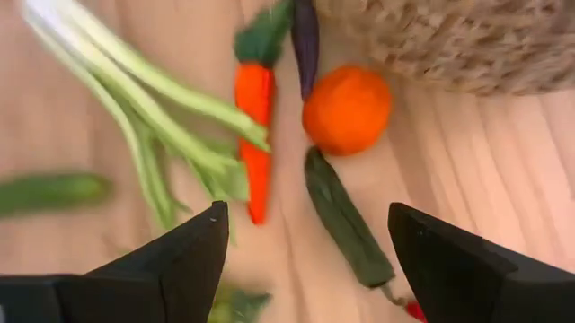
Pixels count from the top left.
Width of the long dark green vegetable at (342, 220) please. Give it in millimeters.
I'd say 33 millimeters.
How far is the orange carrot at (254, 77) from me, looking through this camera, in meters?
Around 0.273 meters.
